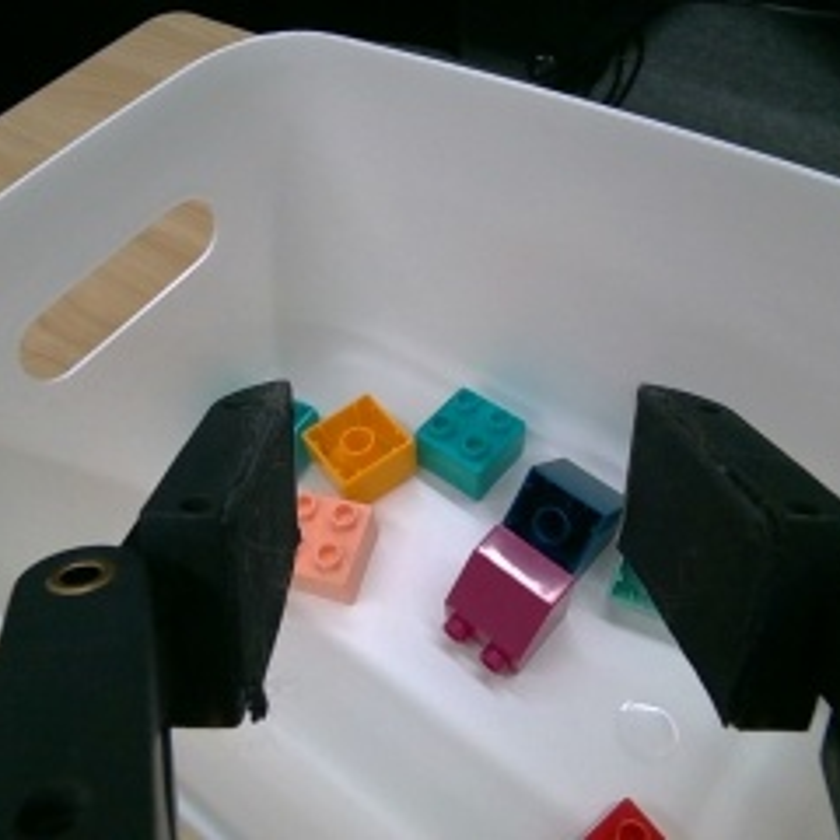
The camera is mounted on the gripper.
From the viewpoint of the camera, is the bin at x=712, y=173 to the right or left of the salmon brick at x=337, y=537?
=> Right
In camera depth, does carrying the bin at x=712, y=173 to the teal brick at x=470, y=439 take it farther from the lens or closer to the lens?
=> Farther
Answer down or up: on screen, which way is the orange brick at x=362, y=442 from the magenta brick at x=505, y=593?
=> Up
Is the teal brick at x=470, y=439 narrow enough for fingers limited to a 5 centimeters opening? Answer yes or no.
=> Yes
camera fixed. does the dark blue brick at x=561, y=512 move left or right to get centred horizontally?
=> Left
